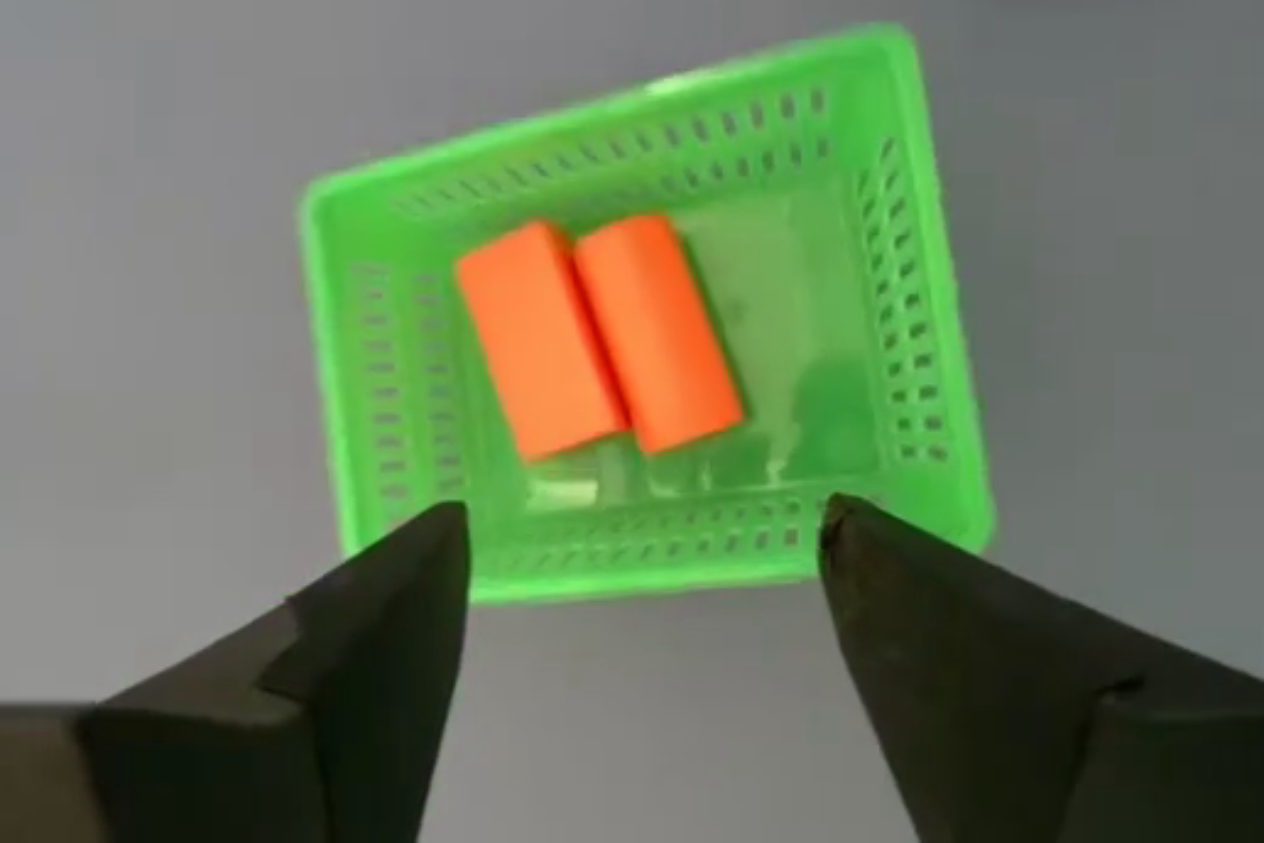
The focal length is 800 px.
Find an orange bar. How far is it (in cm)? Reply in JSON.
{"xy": [660, 341], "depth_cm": 20.5}
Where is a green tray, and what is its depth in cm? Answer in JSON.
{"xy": [770, 145], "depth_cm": 19.8}
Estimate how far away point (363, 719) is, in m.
0.07
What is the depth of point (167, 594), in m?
0.30
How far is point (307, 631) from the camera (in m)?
0.07
